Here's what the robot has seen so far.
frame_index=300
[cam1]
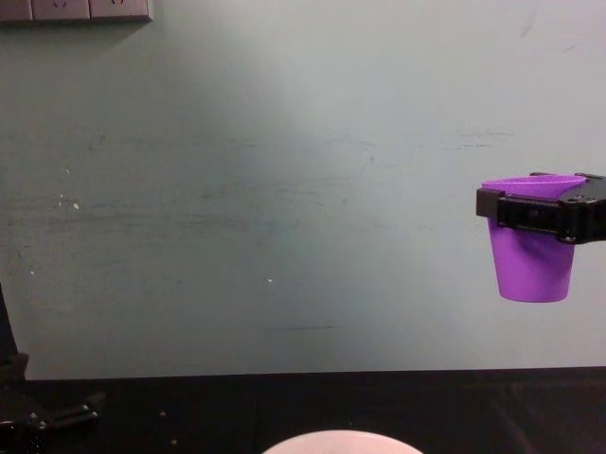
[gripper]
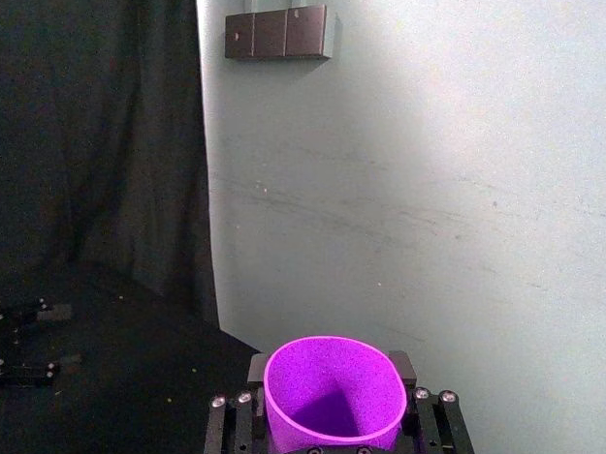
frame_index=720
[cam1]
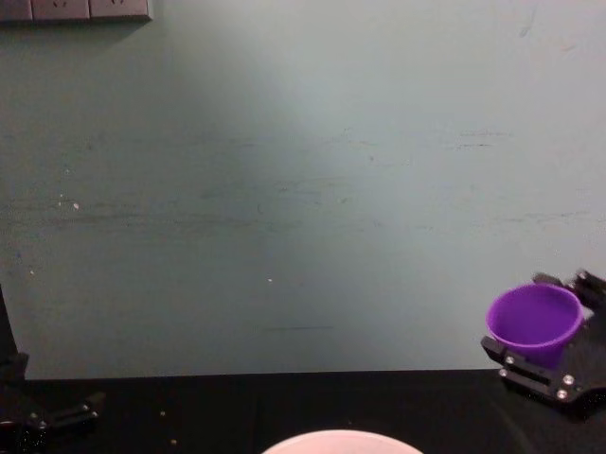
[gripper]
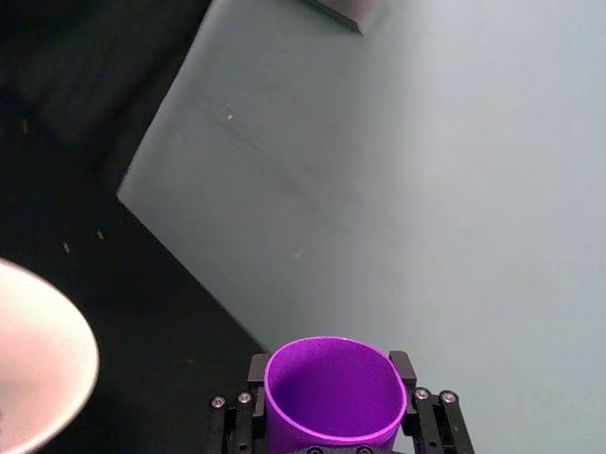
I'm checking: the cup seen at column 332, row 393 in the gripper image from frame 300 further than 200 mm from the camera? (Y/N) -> N
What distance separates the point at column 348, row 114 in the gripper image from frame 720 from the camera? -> Roughly 769 mm.
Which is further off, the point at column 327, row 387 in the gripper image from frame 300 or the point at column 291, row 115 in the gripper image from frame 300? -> That's the point at column 291, row 115 in the gripper image from frame 300.
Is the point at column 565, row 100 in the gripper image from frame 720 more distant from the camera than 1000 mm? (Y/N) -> N
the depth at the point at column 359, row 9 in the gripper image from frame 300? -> Somewhere near 709 mm.
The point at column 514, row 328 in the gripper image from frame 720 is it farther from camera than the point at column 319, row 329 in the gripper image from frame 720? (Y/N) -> N
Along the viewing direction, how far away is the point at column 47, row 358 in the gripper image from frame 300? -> That's 542 mm.
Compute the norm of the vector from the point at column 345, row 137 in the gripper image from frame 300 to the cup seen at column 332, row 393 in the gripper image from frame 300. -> Roughly 671 mm in a straight line.
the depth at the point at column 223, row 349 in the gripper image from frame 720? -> Its depth is about 425 mm.
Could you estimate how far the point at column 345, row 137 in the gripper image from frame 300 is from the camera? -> About 772 mm from the camera.
